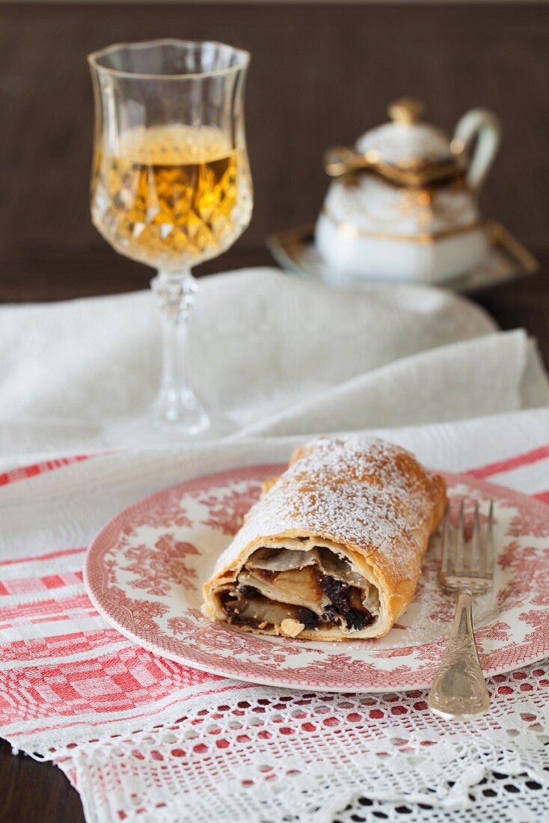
- Along the viewing direction, how far away is the silver fork seen at column 461, row 647?
A: 17.4 inches
B: 25.1 inches
C: 12.1 inches
- B: 25.1 inches
- Along the viewing direction, how far away is the golden pastry crust seen at column 343, row 523?
A: 11.9 inches
B: 57.3 inches
C: 5.4 inches
D: 26.1 inches
- D: 26.1 inches
- Along the viewing direction, how far away is the crystal wine glass seen at column 170, row 178?
A: 31.9 inches
B: 60.7 inches
C: 16.7 inches
- A: 31.9 inches
- Along the viewing direction, how far away is the spot at column 111, row 390?
A: 19.9 inches
B: 61.0 inches
C: 106.8 inches
D: 34.9 inches
- D: 34.9 inches
- Along the viewing direction, how far away is the white porcelain sugar bowl seen at column 408, row 198?
A: 62.6 inches
B: 38.7 inches
C: 23.9 inches
D: 101.4 inches
- B: 38.7 inches
- Along the viewing direction, how far away is the spot at column 3, row 184?
A: 45.9 inches
B: 96.3 inches
C: 21.8 inches
D: 10.4 inches
- A: 45.9 inches
- What depth would a depth sensor at the camera report for the spot at column 423, row 401?
A: 19.8 inches
B: 59.3 inches
C: 11.5 inches
D: 34.3 inches
- D: 34.3 inches
